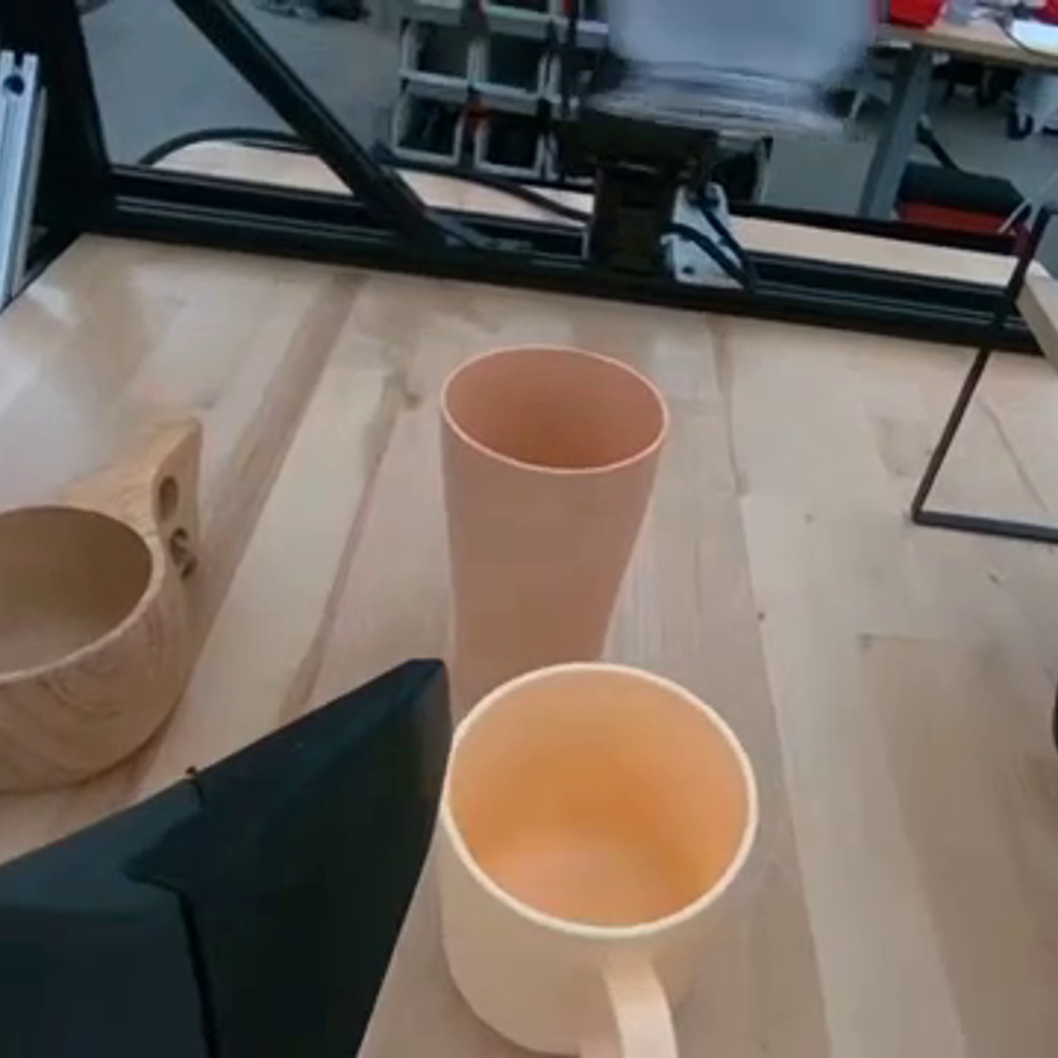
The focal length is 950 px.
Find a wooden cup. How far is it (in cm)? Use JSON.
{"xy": [24, 642], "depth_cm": 35.4}
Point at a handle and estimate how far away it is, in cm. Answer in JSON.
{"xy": [142, 489], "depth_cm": 35.2}
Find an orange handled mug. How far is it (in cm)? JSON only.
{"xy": [601, 812], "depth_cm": 31.6}
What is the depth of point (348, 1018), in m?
0.081
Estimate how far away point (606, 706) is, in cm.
29.0
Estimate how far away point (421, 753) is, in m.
0.095
